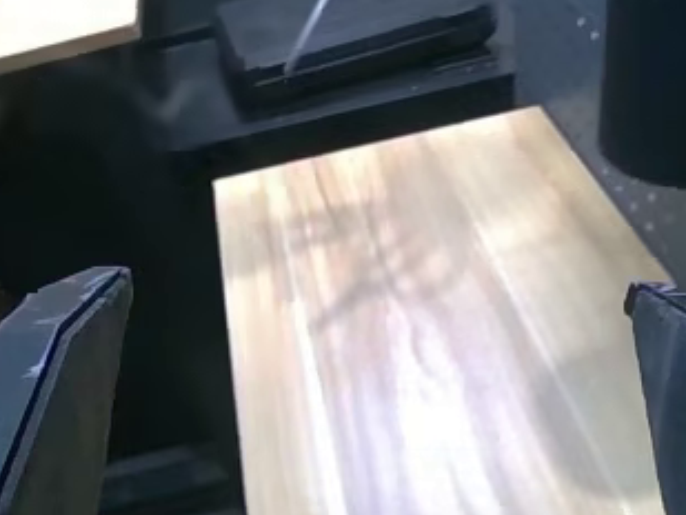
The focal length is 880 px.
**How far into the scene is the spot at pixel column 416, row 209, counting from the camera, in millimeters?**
Close to 684 mm.

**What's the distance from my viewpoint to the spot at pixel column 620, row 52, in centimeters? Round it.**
Close to 31 cm.

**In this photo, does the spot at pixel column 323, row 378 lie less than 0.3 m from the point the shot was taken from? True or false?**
False

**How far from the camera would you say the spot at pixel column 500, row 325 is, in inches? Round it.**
It's about 22 in away.

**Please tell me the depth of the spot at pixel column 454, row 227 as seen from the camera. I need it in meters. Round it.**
0.66 m from the camera.

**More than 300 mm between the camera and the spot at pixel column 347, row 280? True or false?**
True

